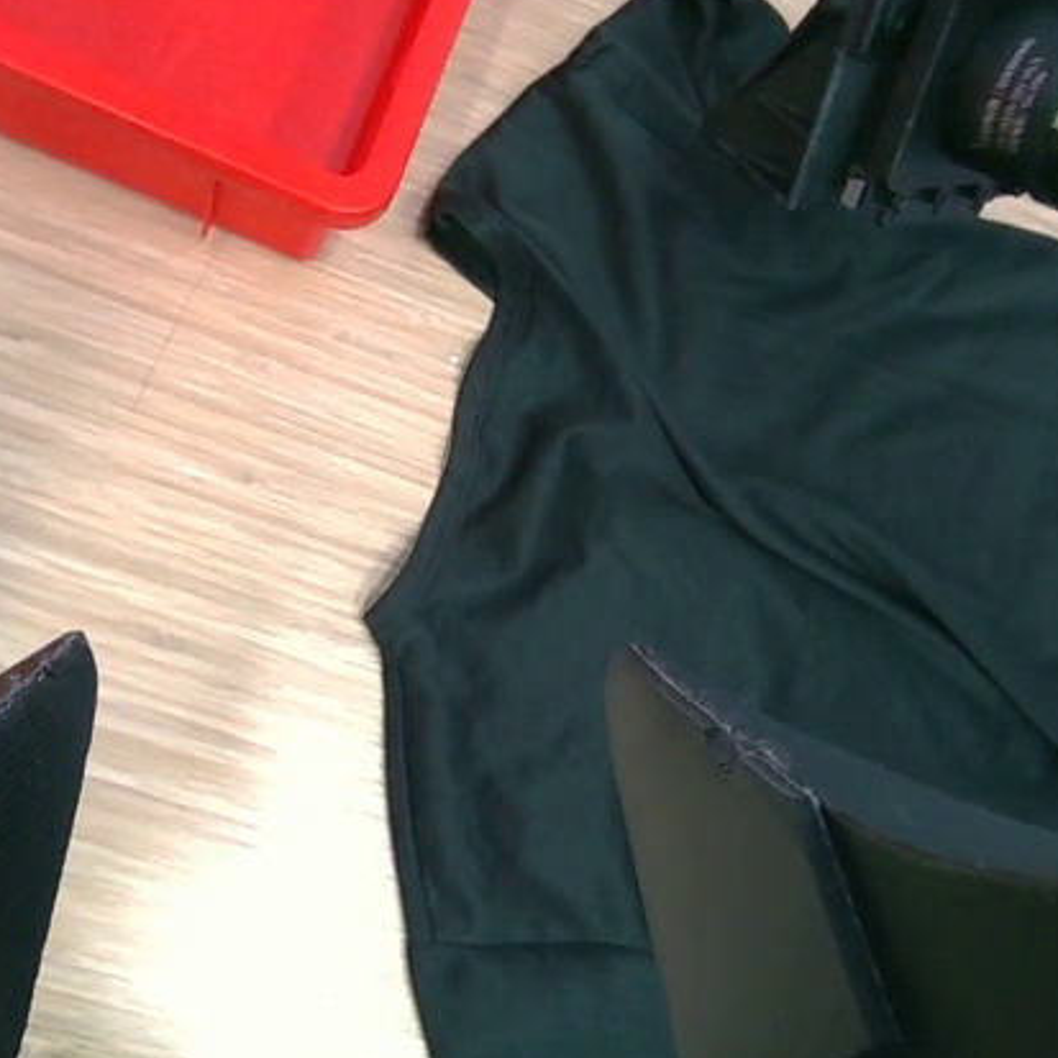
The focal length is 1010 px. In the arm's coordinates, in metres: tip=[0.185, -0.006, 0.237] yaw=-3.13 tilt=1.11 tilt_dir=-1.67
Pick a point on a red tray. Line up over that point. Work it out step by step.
Red tray: at (244, 70)
Going straight down, the gripper lands at: (223, 725)
Gap right in the image ≈ -0.002 m
Gap up in the image ≈ 0.264 m
Image right, in the arm's axes = (cos(yaw), sin(yaw)) = (cos(-3.13), sin(-3.13)) = (-1.000, -0.012)
Image up, in the arm's axes = (-sin(yaw), cos(yaw)) = (0.012, -1.000)
Move = gap right · image right + gap up · image up = -0.002 · (-1.000, -0.012) + 0.264 · (0.012, -1.000) = (0.005, -0.264) m
Goal = tip + move = (0.185, -0.006) + (0.005, -0.264) = (0.190, -0.270) m
Length of the move = √(0.005² + (-0.264)²) = 0.264 m
Lined up before the move (within 0.02 m)? 0.264 ≥ 0.02, so no
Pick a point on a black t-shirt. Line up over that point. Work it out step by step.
Black t-shirt: at (854, 467)
Going straight down, the gripper lands at: (223, 725)
Gap right in the image ≈ 0.272 m
Gap up in the image ≈ 0.115 m
Image right, in the arm's axes = (cos(yaw), sin(yaw)) = (cos(-3.13), sin(-3.13)) = (-1.000, -0.012)
Image up, in the arm's axes = (-sin(yaw), cos(yaw)) = (0.012, -1.000)
Move = gap right · image right + gap up · image up = 0.272 · (-1.000, -0.012) + 0.115 · (0.012, -1.000) = (-0.271, -0.118) m
Goal = tip + move = (0.185, -0.006) + (-0.271, -0.118) = (-0.086, -0.124) m
Length of the move = √((-0.271)² + (-0.118)²) = 0.296 m
Lined up before the move (within 0.02 m)? 0.296 ≥ 0.02, so no
